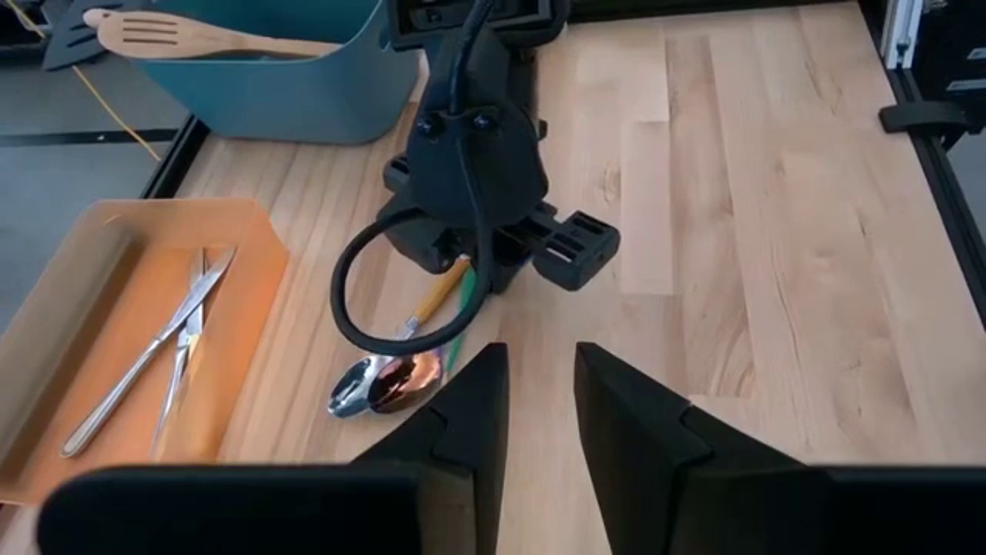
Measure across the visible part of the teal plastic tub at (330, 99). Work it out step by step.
Actual size ≈ 26.8 cm
Edge pixels: (147, 72), (416, 72)
Size in pixels = 416 - 147 = 269 px
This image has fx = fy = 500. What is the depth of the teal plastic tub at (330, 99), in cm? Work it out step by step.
Distance from the camera = focal length · actual size / size in pixels = 500 · 26.8 / 269 = 49.8 cm
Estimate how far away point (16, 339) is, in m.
0.407
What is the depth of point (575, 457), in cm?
34.1
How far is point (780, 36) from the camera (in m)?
0.520
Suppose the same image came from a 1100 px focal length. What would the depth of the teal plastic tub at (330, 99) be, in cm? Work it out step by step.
Distance from the camera = focal length · actual size / size in pixels = 1100 · 26.8 / 269 = 109.6 cm
